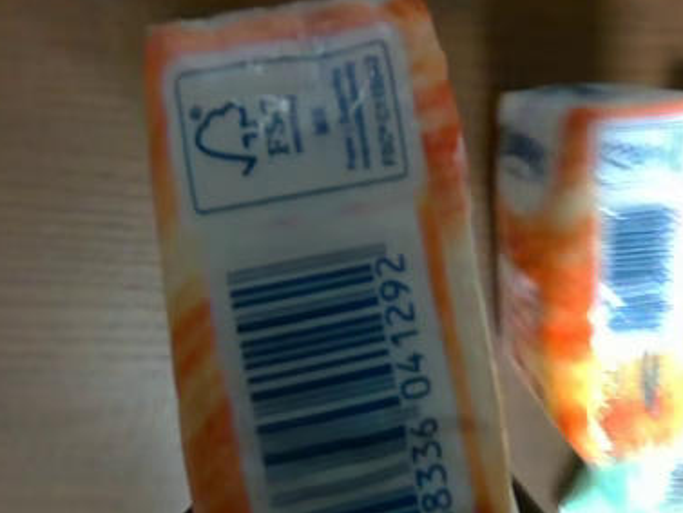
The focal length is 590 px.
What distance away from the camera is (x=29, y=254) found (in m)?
0.149

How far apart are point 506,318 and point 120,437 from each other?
0.110 m

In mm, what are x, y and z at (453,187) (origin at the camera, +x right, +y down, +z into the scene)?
(12, -7, 62)

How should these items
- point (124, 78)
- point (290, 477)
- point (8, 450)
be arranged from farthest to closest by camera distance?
1. point (8, 450)
2. point (124, 78)
3. point (290, 477)

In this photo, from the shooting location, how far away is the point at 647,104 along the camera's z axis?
102 millimetres

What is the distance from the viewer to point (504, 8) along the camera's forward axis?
0.142 meters

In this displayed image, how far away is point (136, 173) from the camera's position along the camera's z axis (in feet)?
0.478

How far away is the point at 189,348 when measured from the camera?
0.201 ft

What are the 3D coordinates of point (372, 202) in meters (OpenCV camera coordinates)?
(0.003, -0.006, 0.061)

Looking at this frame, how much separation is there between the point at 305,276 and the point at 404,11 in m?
0.031

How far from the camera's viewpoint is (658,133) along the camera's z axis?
101mm

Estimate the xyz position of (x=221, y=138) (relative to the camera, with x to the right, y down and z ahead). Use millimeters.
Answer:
(-12, -12, 62)

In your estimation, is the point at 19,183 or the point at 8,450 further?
the point at 8,450

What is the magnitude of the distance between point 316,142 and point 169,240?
0.061 ft

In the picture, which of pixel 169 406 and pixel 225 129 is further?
pixel 169 406

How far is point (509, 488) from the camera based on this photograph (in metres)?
0.062

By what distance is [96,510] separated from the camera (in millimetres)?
173

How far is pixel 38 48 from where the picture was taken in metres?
0.135

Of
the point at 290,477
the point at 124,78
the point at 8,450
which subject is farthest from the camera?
the point at 8,450

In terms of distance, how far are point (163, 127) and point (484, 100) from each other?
105 millimetres

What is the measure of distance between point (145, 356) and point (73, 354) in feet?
0.061

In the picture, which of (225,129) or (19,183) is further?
(19,183)
